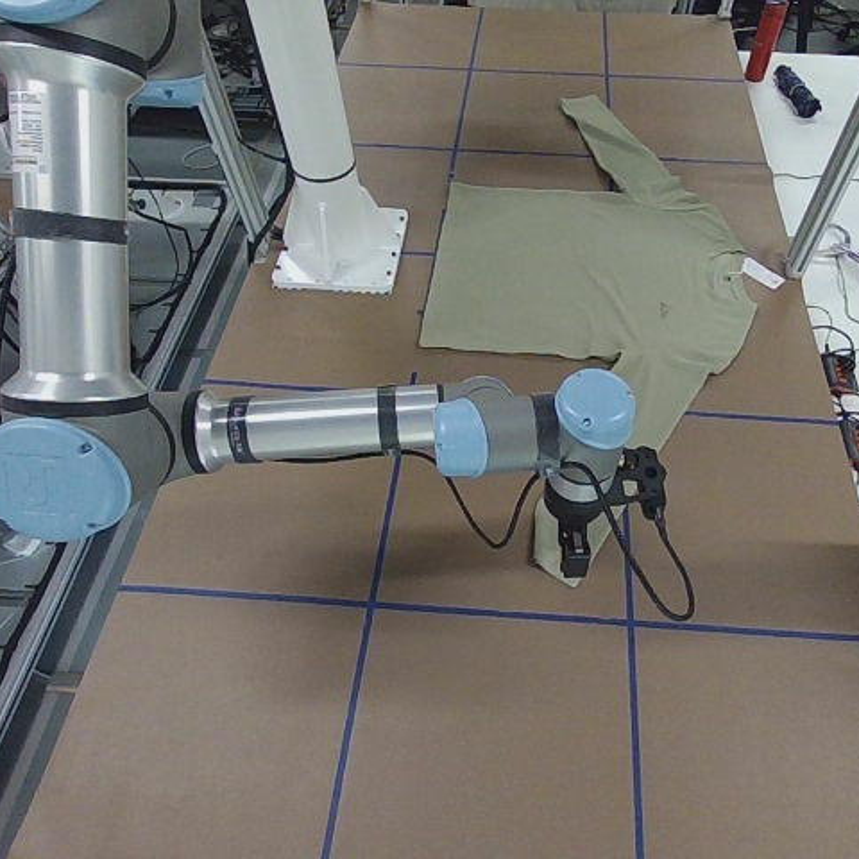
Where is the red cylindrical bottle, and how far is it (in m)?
(770, 27), 1.978 m
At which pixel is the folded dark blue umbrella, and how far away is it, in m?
(790, 85), 2.040 m
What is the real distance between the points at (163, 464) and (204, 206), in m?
2.356
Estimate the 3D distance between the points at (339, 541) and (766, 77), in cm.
197.6
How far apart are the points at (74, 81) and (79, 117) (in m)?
0.027
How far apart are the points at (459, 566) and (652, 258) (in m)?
0.828
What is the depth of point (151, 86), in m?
0.641
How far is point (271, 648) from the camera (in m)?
0.981
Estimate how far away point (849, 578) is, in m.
1.044
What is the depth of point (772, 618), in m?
1.008
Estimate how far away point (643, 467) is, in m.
0.759
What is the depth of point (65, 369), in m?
0.568
